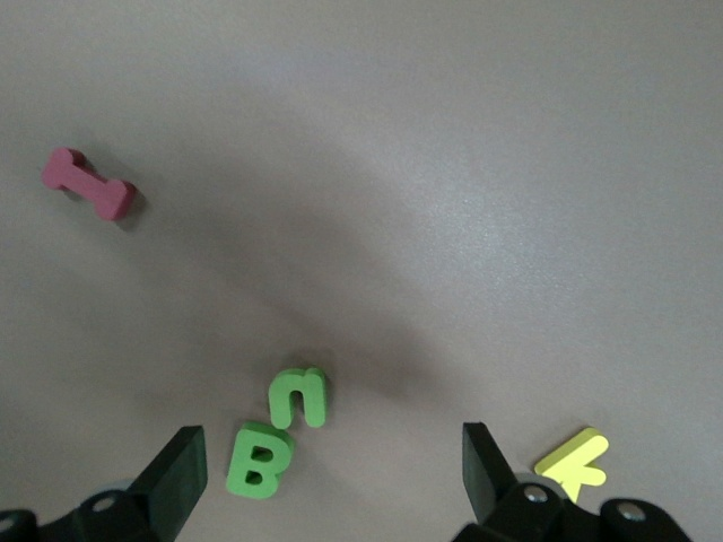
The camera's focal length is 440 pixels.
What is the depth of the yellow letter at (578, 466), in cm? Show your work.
Physical span ≈ 2.1 cm
Opposite edges: (562, 443), (592, 486)
Apparent span = √((592 − 562)² + (486 − 443)²) = 52 px
Depth = focal length × physical span / apparent span = 440 × 2.1 / 52 = 17.8 cm
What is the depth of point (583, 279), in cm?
18.5
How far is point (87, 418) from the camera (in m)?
0.191
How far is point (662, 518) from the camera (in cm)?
9.3
